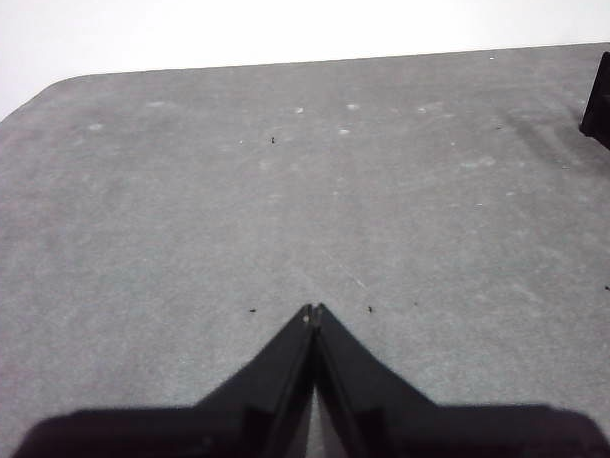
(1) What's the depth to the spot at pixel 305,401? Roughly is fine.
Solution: Close to 11 cm.
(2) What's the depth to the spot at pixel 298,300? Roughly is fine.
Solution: Close to 29 cm.
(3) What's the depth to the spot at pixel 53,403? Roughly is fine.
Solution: Close to 24 cm.
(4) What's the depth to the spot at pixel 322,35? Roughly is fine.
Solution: Close to 69 cm.
